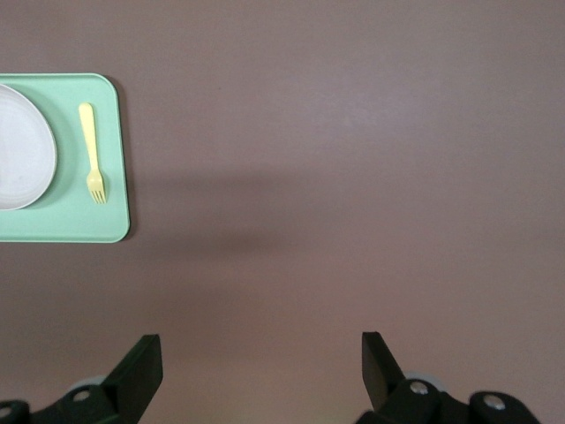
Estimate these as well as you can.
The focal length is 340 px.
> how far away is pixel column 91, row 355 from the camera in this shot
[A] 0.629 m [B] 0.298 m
[A]
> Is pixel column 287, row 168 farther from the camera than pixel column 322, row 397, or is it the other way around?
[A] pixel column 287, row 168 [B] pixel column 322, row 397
[B]
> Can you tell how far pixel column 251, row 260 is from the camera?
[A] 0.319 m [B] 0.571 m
[B]
